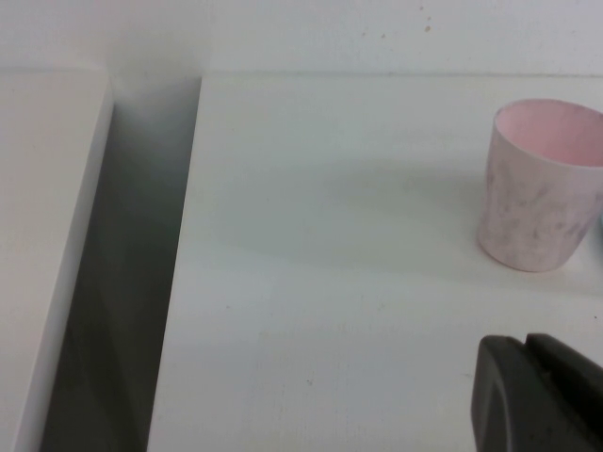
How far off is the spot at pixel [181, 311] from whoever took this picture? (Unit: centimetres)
That's 33.7 centimetres.
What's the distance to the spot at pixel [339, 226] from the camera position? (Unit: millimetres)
I'd estimate 403 millimetres.
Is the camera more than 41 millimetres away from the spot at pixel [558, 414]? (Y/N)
Y.
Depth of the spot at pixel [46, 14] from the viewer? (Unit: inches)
21.2 inches or so.
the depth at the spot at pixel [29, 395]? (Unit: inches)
Approximately 11.6 inches.
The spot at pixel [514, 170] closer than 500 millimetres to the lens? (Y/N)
Y.
